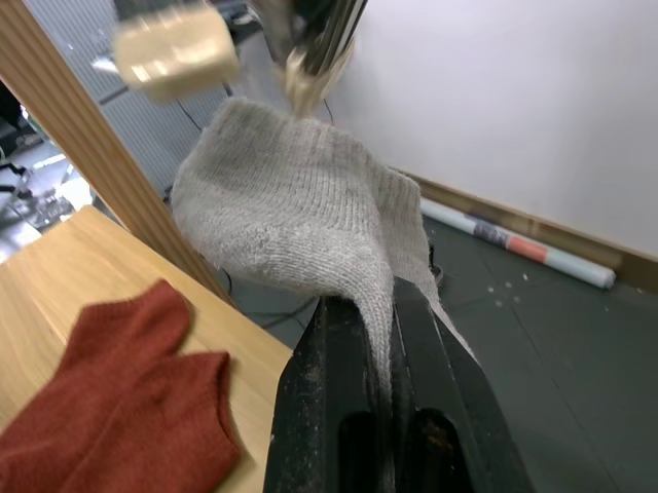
**Question:** How far is point 385,380 from where the picture was taken?
[a] 18 millimetres
[b] 43 millimetres
[c] 66 millimetres
[d] 28 millimetres
**Answer:** [c]

**Question:** Which is nearer in depth, the grey sock near 298,215 or point 113,378?
[a] the grey sock near 298,215
[b] point 113,378
**Answer:** [a]

**Question:** Point 243,244 and point 21,411: which one is nearer to the camera?
[a] point 21,411
[b] point 243,244
**Answer:** [b]

**Question:** What distance separates point 145,219 from the camera?
[a] 426 millimetres
[b] 235 millimetres
**Answer:** [a]

**Question:** What distance is point 229,156 from the camera at?
[a] 113 millimetres
[b] 52 millimetres
**Answer:** [a]

**Question:** Find the depth of point 223,231.
[a] 336 millimetres
[b] 636 millimetres
[c] 177 millimetres
[d] 94 millimetres
**Answer:** [d]

